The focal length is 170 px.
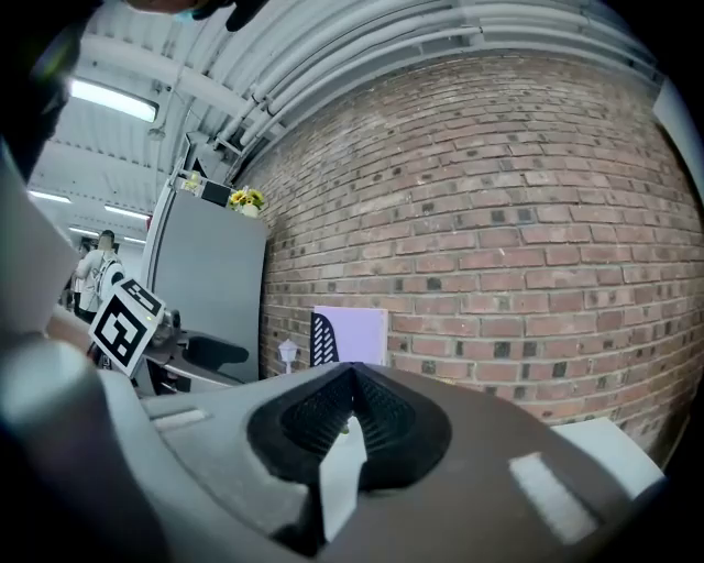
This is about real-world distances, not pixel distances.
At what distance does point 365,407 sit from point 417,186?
612 mm

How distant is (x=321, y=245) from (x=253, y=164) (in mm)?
1736

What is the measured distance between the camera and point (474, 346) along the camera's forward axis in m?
0.36

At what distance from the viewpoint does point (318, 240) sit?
28.13 inches

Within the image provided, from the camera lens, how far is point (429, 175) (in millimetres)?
480

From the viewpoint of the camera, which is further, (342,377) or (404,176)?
(404,176)

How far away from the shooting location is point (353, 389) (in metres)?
0.10

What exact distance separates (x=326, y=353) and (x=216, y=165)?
2.37 m

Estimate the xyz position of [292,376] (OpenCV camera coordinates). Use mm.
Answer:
(-34, 54, 83)

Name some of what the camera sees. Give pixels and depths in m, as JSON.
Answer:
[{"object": "purple tray", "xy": [354, 334], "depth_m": 0.464}, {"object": "brick wall", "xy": [494, 221], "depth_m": 0.368}]

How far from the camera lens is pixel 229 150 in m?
1.29

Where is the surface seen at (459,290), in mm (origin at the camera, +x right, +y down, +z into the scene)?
(288, 29, 406)

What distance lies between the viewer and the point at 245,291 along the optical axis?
2.436 ft

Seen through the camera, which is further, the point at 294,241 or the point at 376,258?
the point at 294,241

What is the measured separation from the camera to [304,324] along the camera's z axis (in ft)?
2.30

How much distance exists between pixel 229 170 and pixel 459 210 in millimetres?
2345

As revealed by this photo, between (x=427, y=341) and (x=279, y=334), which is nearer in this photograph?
(x=427, y=341)

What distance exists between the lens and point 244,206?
2.462 feet
